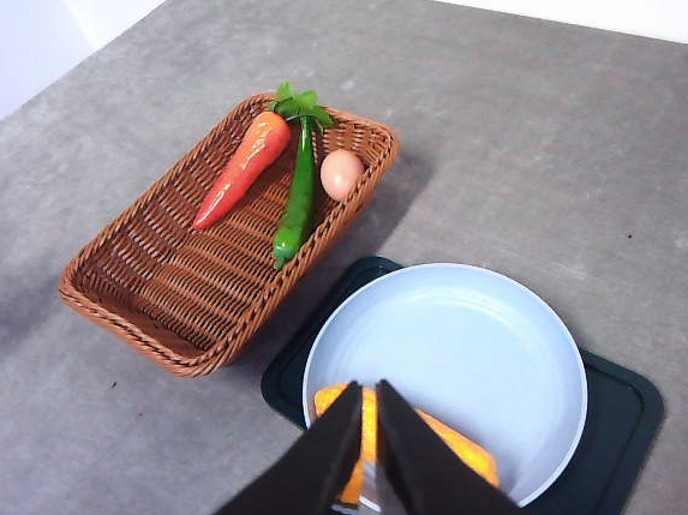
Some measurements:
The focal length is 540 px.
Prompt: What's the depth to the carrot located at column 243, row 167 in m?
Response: 0.544 m

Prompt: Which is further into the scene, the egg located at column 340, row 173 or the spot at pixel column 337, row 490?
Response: the egg located at column 340, row 173

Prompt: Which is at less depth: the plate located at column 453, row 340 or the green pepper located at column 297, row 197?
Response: the plate

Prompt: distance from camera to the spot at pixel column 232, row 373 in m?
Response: 0.457 m

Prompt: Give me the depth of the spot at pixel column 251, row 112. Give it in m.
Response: 0.581 m

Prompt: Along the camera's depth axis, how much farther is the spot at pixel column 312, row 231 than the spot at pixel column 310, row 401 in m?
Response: 0.108 m

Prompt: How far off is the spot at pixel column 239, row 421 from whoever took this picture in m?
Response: 0.429 m

